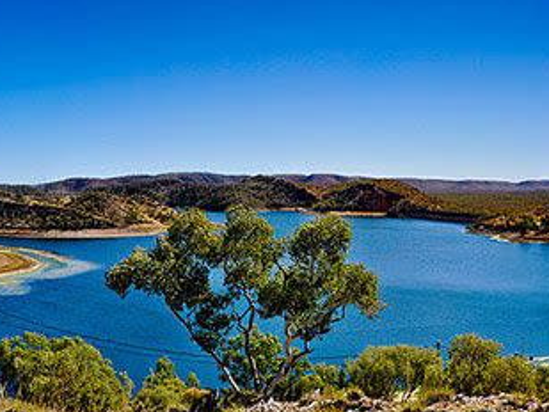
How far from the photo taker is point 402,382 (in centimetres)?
2790

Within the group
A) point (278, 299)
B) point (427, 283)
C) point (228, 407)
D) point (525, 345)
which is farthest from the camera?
point (427, 283)

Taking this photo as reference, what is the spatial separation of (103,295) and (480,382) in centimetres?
4774

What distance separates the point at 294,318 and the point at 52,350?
17.7 meters

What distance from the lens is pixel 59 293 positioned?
2480 inches

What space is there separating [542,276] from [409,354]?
49.5 meters

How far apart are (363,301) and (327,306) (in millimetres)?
1068

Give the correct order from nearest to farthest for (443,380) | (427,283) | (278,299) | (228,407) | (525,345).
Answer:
(228,407), (278,299), (443,380), (525,345), (427,283)

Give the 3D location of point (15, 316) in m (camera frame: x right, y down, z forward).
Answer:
(-20.26, 8.86, 53.26)

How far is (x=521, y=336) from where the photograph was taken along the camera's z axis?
148 feet

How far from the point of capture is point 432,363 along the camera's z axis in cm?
2691

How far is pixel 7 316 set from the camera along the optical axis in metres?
53.3

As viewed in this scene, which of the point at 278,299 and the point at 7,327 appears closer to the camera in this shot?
the point at 278,299

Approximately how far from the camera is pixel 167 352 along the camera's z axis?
42.9 m

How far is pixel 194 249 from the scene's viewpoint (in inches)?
685

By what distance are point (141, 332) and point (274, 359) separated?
24980mm

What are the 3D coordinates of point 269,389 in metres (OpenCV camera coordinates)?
(-0.13, 4.99, 17.48)

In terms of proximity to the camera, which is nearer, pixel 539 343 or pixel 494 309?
pixel 539 343

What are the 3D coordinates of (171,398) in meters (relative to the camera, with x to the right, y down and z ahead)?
(-2.78, 5.26, 17.82)

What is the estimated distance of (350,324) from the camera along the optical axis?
4743cm

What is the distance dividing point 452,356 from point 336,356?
1544 centimetres

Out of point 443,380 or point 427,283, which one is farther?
point 427,283

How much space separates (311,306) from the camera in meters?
17.4
